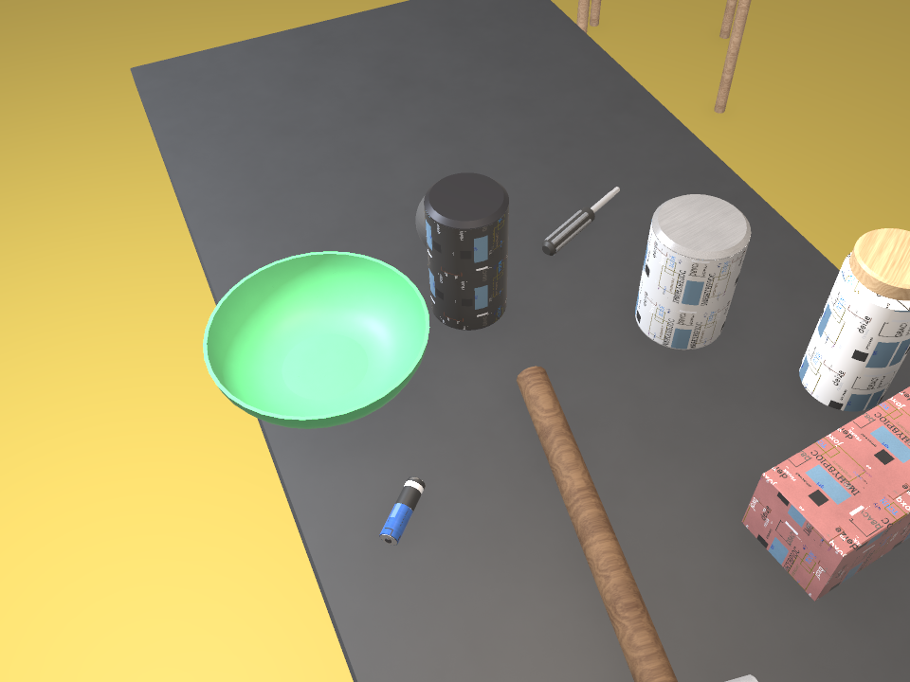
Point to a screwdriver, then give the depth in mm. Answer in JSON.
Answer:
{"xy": [573, 225], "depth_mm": 807}

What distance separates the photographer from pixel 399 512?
61.5cm

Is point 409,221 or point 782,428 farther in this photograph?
point 409,221

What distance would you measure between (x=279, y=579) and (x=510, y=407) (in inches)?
35.95

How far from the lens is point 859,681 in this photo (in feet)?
1.784

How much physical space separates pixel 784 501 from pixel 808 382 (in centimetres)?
15.3

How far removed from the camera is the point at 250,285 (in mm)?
729

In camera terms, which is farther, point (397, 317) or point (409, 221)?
point (409, 221)

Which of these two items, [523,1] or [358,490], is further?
[523,1]

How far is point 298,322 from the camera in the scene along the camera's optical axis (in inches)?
29.42

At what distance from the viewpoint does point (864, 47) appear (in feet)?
8.174

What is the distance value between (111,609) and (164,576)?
0.095m

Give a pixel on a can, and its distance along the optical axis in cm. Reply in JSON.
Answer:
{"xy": [467, 249], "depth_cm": 67.1}

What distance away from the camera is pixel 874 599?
57.9 centimetres

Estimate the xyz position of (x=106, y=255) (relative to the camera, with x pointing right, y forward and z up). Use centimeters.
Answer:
(-79.8, 200.6, 19.7)

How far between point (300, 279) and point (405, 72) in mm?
377

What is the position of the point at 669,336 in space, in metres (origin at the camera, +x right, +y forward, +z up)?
(0.175, 0.712, 0.003)

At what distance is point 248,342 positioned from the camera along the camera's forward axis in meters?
0.723

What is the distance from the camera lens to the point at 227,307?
0.712 metres
